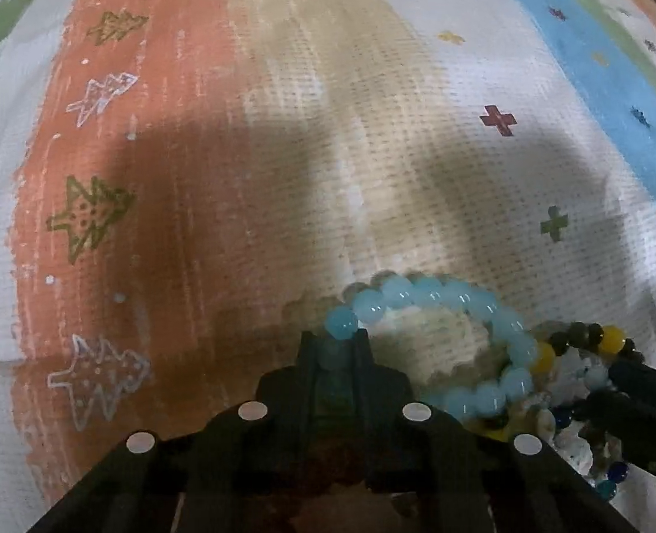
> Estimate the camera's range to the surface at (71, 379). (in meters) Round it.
Depth: 0.10 meters.
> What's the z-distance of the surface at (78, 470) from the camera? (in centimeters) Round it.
About 9 centimeters from the camera.
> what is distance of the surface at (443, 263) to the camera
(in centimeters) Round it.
13 centimeters, roughly.
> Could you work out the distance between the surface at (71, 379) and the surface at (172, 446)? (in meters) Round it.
approx 0.06 meters
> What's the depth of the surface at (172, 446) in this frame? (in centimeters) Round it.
Roughly 7 centimeters from the viewpoint.
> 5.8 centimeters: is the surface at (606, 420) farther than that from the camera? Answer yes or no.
yes
